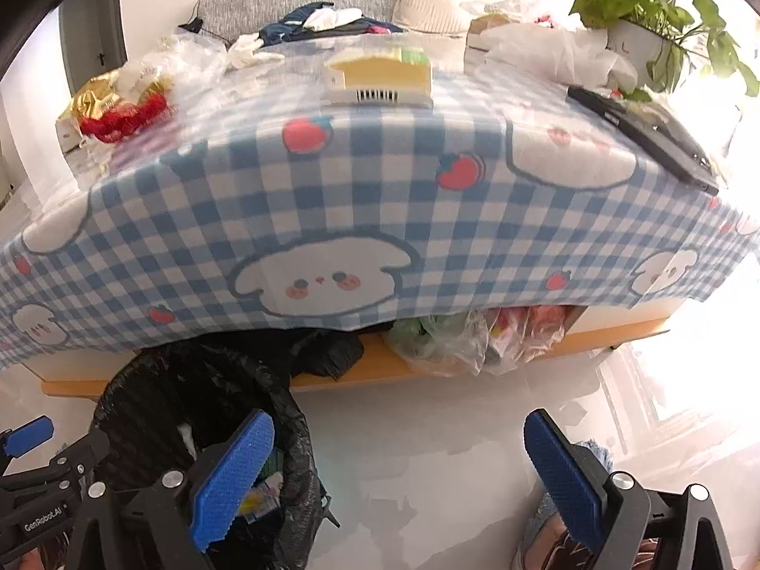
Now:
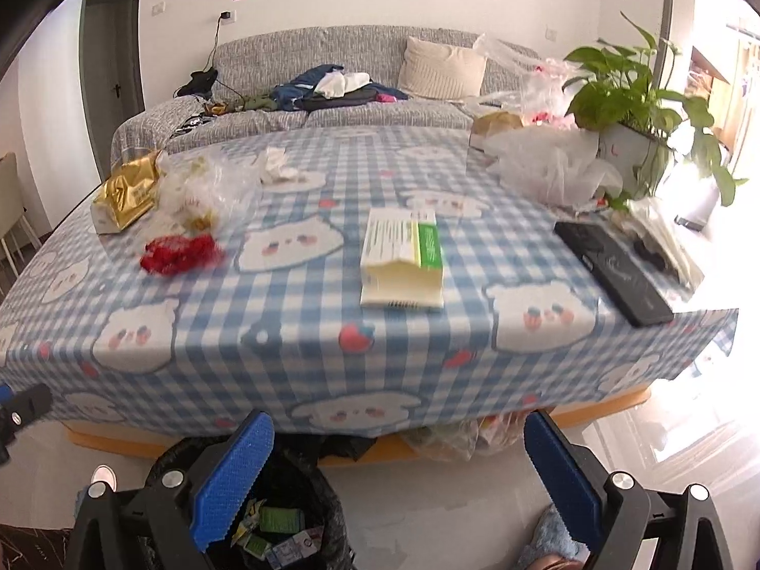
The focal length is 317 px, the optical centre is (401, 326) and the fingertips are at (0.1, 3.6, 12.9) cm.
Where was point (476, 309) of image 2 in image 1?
[481, 112]
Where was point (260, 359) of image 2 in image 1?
[180, 183]
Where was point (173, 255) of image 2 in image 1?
[119, 120]
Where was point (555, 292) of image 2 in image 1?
[580, 125]
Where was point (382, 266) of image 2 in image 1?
[349, 63]
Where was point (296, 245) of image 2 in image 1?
[256, 89]
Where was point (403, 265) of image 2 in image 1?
[377, 61]
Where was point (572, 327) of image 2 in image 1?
[610, 159]
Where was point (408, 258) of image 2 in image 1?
[385, 56]
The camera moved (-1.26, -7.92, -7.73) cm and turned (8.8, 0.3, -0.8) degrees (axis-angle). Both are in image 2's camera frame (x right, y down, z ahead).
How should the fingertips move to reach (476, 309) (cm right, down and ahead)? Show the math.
Match in image 1: (481, 112)
Lens distortion: too large to triangulate
Depth ≈ 23.0 cm
Right of the camera = (x - centre x) * depth / focal length = (476 - 401) * 23.0 / 317 = 5.4 cm
Down from the camera = (y - centre y) * depth / focal length = (309 - 326) * 23.0 / 317 = -1.2 cm
From the fingertips = (right, down, depth) - fingertips = (5.4, -1.2, 23.0) - (0.1, 3.6, 12.9) = (5.3, -4.8, 10.1) cm
Would closing now pinch that exact spot? no
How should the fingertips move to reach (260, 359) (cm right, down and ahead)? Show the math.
Match in image 1: (180, 183)
Lens distortion: too large to triangulate
Depth ≈ 20.5 cm
Right of the camera ≈ -9.9 cm
Down from the camera ≈ 2.3 cm
From the fingertips = (right, down, depth) - fingertips = (-9.9, 2.3, 20.5) - (0.1, 3.6, 12.9) = (-10.0, -1.3, 7.6) cm
Would closing now pinch that exact spot? no
